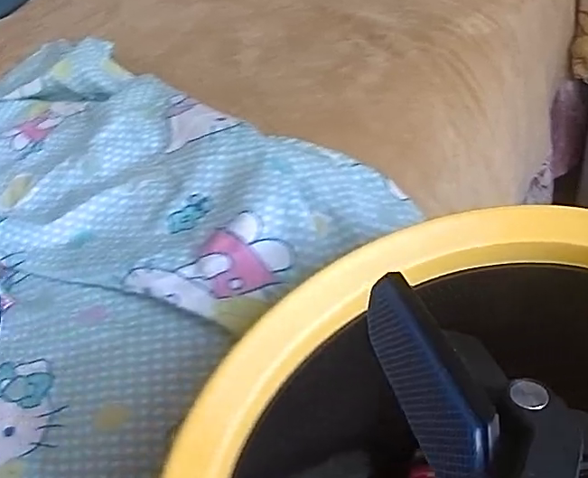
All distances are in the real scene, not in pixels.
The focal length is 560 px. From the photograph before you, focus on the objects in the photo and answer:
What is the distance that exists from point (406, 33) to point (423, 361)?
1.362 ft

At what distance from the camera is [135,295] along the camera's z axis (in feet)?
0.967

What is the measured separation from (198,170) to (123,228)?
0.060 metres

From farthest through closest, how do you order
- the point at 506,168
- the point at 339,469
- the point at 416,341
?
the point at 506,168 → the point at 339,469 → the point at 416,341

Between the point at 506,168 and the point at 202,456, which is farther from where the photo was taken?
the point at 506,168

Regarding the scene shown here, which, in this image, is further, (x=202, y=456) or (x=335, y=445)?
(x=335, y=445)

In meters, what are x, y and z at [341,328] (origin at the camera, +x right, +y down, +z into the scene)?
(0.022, 0.040, 0.244)

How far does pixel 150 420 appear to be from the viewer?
249mm

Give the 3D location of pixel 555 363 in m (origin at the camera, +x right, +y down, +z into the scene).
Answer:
(0.143, 0.072, 0.273)

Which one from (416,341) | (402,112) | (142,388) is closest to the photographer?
(416,341)

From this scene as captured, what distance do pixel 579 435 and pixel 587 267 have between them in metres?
0.196

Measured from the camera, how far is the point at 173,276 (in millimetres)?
281

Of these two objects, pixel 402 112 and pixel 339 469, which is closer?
pixel 339 469

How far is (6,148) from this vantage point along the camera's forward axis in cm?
42.5

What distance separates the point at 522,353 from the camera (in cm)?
27.8

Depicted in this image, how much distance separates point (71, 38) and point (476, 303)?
23.53 inches

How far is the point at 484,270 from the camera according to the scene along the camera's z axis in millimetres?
253

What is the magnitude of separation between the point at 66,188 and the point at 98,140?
0.043 meters

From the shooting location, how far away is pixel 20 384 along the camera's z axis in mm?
268

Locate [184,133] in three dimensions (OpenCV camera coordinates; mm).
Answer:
(-76, -73, 375)

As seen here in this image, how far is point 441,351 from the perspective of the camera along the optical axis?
0.094 m

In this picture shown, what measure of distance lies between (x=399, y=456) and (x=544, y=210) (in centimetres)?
13.2

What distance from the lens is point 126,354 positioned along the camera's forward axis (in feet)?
0.891
